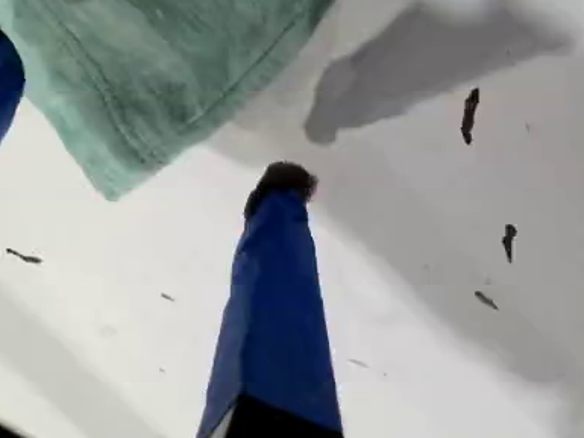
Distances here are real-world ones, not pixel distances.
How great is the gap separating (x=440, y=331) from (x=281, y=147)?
0.061 metres

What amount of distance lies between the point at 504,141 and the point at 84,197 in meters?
0.108

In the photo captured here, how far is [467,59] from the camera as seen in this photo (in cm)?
14.3

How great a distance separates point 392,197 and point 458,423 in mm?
75

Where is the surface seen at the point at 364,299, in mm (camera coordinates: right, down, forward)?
(18, 20, 188)

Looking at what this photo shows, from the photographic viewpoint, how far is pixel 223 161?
0.175m

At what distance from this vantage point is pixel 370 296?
186mm

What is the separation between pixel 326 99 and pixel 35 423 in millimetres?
187

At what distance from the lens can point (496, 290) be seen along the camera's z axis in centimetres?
17.3

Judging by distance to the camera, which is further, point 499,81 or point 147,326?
point 147,326

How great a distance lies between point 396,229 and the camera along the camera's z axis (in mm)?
172

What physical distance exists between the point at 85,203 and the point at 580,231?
122mm

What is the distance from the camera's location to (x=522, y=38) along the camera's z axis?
5.38 inches

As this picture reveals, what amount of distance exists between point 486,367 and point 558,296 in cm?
3.0

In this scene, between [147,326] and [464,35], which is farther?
[147,326]

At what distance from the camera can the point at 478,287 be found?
0.174 metres

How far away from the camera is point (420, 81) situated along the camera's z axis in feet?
0.487

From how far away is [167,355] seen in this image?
0.745 feet

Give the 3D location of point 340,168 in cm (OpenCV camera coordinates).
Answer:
(1.1, -1.1, 16.7)

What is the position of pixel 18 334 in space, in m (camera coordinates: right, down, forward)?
(-0.091, 0.039, 0.243)

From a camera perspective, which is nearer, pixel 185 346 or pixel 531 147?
pixel 531 147
